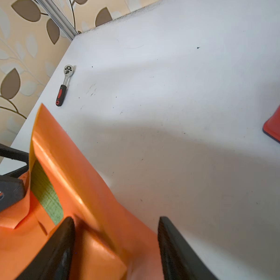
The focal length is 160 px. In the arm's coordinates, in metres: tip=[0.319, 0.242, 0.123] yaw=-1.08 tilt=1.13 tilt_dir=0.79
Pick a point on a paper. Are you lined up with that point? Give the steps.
Paper: at (82, 191)
Where the gripper would land if it went straight down: (115, 225)
Error right in the picture: about -0.007 m
Error up in the picture: about 0.015 m
Picture right, in the arm's axes = (cos(yaw), sin(yaw)) = (cos(-1.08), sin(-1.08)) = (0.471, -0.882)
Picture up, in the arm's axes = (-sin(yaw), cos(yaw)) = (0.882, 0.471)
Move = error right * picture right + error up * picture up = -0.007 * (0.471, -0.882) + 0.015 * (0.882, 0.471) = (0.010, 0.013) m
Target = tip + move = (0.319, 0.242) + (0.010, 0.013) = (0.329, 0.255) m
Length of the move = sqrt(0.010^2 + 0.013^2) = 0.016 m
Lined up (within 0.02 m)? 0.016 < 0.02, so yes
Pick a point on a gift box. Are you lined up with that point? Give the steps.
Gift box: at (47, 194)
Where the gripper would land if it went straight down: (115, 225)
Error right in the picture: about -0.054 m
Error up in the picture: about 0.023 m
Picture right, in the arm's axes = (cos(yaw), sin(yaw)) = (cos(-1.08), sin(-1.08)) = (0.471, -0.882)
Picture up, in the arm's axes = (-sin(yaw), cos(yaw)) = (0.882, 0.471)
Move = error right * picture right + error up * picture up = -0.054 * (0.471, -0.882) + 0.023 * (0.882, 0.471) = (-0.005, 0.058) m
Target = tip + move = (0.319, 0.242) + (-0.005, 0.058) = (0.314, 0.300) m
Length of the move = sqrt((-0.005)^2 + 0.058^2) = 0.058 m
Lined up (within 0.02 m)? 0.058 >= 0.02, so no
